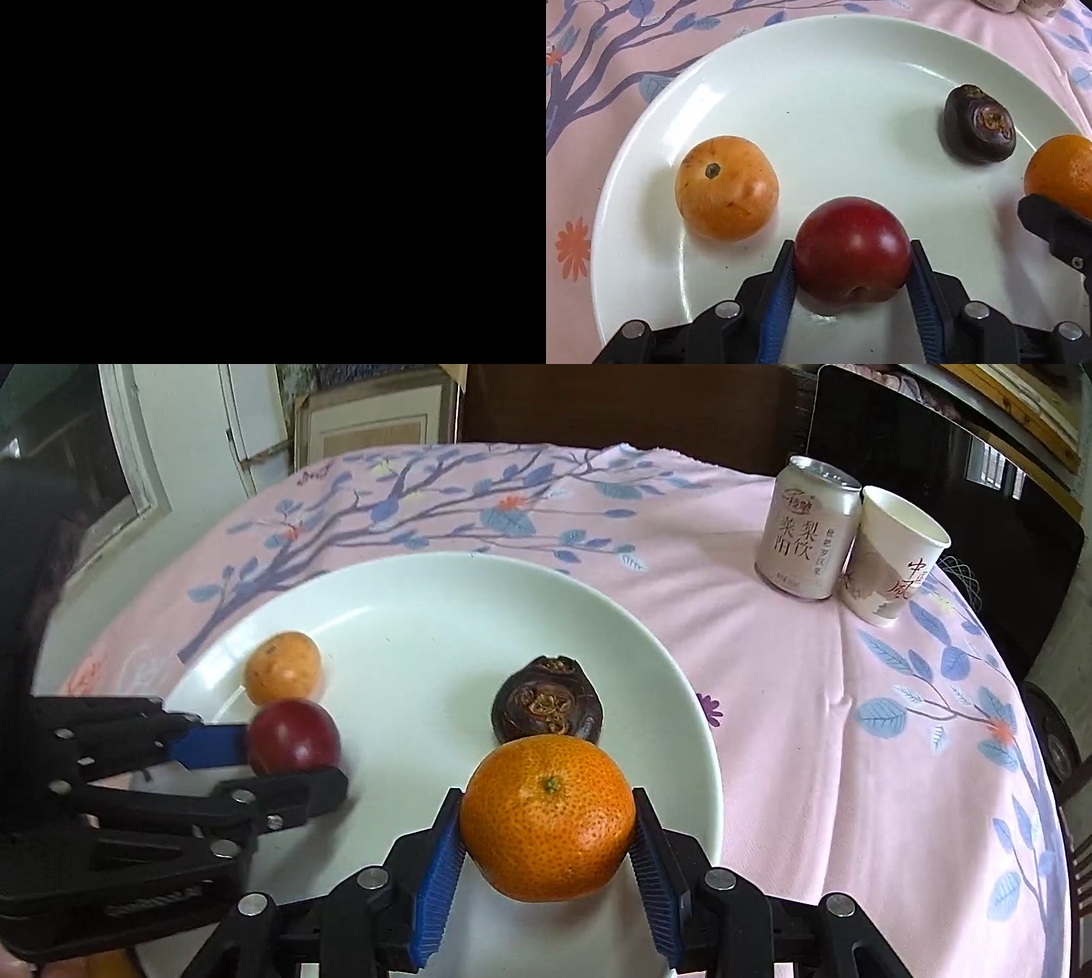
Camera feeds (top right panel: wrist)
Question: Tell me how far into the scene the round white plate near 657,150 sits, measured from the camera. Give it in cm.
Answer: 12.3 centimetres

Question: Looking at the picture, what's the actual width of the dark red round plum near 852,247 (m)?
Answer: 0.040 metres

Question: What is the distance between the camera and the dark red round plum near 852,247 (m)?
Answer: 0.099 metres

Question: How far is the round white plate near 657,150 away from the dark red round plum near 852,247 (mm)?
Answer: 95 millimetres

